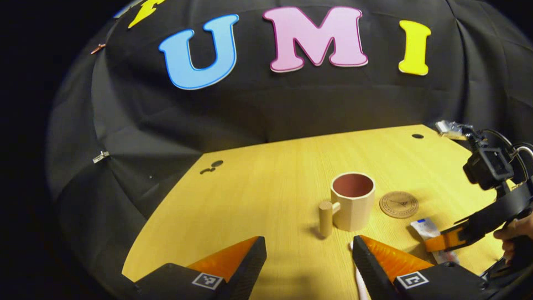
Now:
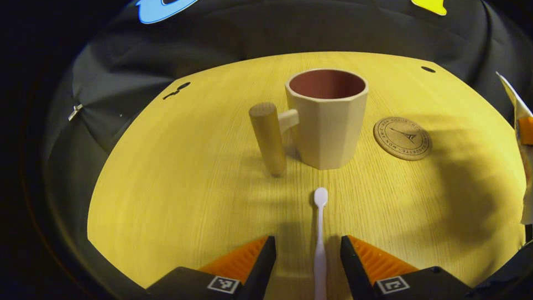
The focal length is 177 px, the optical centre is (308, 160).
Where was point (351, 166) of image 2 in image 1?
[368, 228]
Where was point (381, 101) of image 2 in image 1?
[382, 180]
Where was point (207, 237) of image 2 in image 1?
[280, 280]
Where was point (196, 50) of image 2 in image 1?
[226, 129]
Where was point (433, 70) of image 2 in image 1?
[422, 135]
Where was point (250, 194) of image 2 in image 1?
[308, 251]
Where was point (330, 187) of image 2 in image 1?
hidden
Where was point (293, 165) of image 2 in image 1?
[333, 231]
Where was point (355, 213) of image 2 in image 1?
hidden
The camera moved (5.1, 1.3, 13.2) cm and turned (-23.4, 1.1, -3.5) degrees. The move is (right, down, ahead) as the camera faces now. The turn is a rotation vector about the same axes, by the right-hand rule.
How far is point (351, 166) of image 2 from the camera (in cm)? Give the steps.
Match in image 1: (368, 228)
Lens distortion: too large to triangulate
Depth: about 19.9 cm
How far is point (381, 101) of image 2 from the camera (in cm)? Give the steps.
Match in image 1: (382, 180)
Lens distortion: too large to triangulate
Depth: about 28.2 cm
